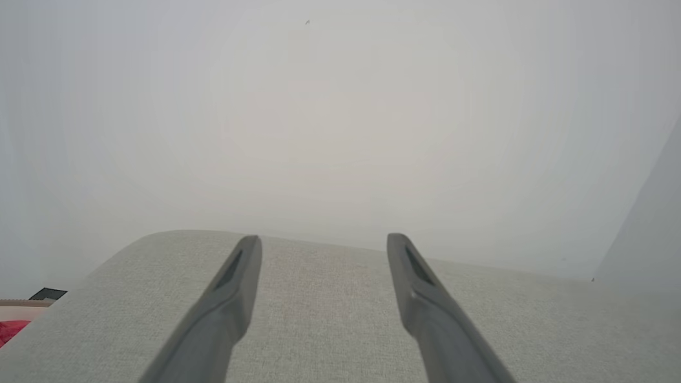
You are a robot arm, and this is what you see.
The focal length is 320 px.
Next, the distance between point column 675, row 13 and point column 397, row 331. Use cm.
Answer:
69.8 centimeters
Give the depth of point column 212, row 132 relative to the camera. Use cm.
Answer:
63.9 centimeters
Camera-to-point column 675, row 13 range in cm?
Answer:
51.7 centimeters
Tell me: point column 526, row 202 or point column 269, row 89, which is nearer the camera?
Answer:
point column 269, row 89
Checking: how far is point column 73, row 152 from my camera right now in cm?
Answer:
65.4 centimeters
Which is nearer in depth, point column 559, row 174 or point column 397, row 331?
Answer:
point column 397, row 331
